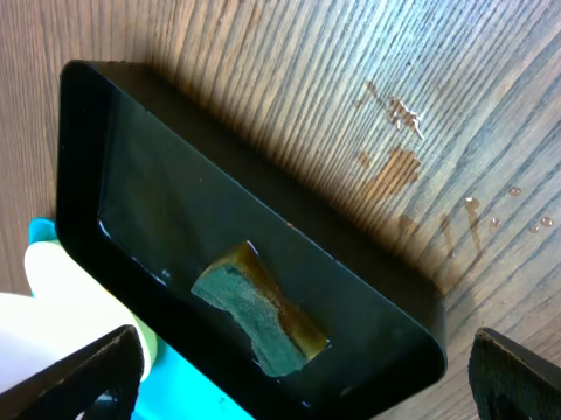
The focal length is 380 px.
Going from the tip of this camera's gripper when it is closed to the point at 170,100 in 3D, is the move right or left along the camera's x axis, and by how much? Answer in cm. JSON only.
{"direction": "left", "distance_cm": 7.0}

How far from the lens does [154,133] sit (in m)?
0.26

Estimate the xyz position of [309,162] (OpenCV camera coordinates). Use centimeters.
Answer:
(1.7, -2.7, 21.7)

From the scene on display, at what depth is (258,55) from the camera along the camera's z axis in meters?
0.20

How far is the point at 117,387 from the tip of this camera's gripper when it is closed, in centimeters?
4.3

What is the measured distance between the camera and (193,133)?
0.704 feet

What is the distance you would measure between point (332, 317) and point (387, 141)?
129mm

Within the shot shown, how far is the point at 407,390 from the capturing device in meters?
0.21

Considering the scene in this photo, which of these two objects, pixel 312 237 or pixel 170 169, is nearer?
pixel 312 237

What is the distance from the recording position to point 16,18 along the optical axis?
0.29m

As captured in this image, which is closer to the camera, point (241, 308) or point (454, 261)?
point (454, 261)

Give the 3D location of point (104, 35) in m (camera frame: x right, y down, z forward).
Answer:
(-0.115, -0.115, 0.254)

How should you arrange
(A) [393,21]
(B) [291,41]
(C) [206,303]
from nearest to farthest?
(A) [393,21] → (B) [291,41] → (C) [206,303]

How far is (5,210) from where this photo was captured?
45.9cm

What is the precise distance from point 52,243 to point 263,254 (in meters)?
0.26

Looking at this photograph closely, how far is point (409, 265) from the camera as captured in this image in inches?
8.38

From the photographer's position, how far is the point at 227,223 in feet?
0.87

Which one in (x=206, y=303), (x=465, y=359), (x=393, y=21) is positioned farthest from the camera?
(x=206, y=303)

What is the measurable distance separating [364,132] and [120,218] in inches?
8.92

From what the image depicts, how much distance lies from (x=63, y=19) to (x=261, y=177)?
18.6 cm

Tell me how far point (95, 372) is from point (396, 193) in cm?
16.0

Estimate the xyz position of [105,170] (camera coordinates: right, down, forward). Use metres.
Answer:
(-0.136, -0.031, 0.304)

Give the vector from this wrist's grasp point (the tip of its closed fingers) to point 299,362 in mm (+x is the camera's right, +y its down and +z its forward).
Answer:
(8, 69, 161)

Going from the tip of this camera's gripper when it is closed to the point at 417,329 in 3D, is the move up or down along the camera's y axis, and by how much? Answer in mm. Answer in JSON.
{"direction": "down", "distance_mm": 38}

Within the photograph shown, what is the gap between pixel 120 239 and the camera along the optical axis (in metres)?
0.34

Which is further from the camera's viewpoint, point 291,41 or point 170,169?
point 170,169
